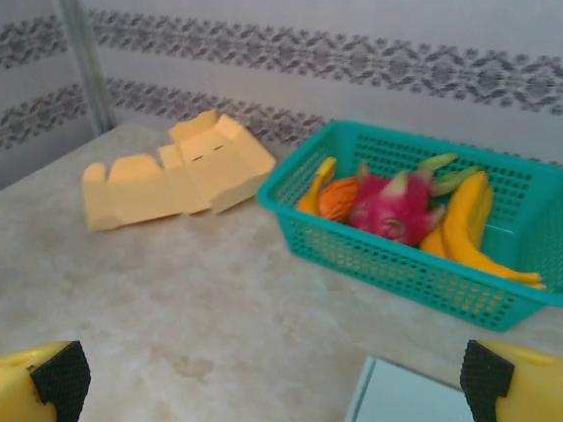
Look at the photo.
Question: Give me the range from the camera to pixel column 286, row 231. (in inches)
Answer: Its depth is about 19.6 in.

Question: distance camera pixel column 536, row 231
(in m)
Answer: Close to 0.506 m.

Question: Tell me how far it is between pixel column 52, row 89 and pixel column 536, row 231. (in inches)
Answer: Roughly 34.6 in in a straight line.

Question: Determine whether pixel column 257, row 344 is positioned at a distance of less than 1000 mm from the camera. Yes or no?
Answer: Yes

